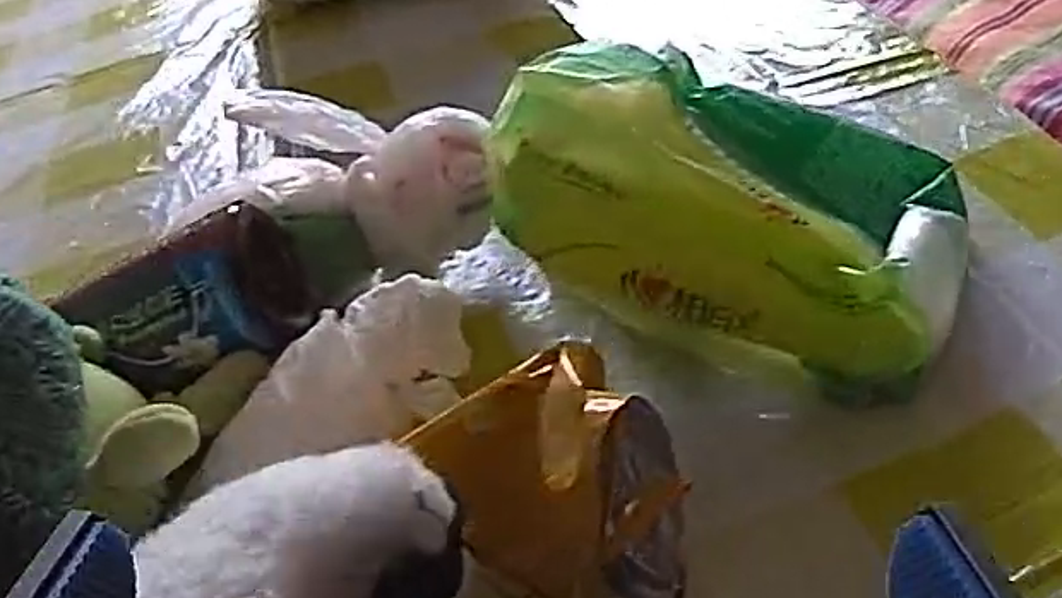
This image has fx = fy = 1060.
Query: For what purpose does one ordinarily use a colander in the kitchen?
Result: A colander is ordinarily used to drain liquid from foods such as pasta or washed vegetables.
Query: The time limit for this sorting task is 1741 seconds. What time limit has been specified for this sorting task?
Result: The specified time limit is 1741 seconds.
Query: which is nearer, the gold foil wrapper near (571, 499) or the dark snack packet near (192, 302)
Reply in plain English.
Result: The gold foil wrapper is in front.
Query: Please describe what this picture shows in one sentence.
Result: The picture shows a close view of soft toys and assorted packaging gathered on a plastic-covered patterned surface.
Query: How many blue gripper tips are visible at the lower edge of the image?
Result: Two gripper tips.
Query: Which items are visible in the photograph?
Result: Visible items include a green plastic package, a shiny orange-gold wrapper, a dark packet, several soft toys and a crumpled pale sheet.
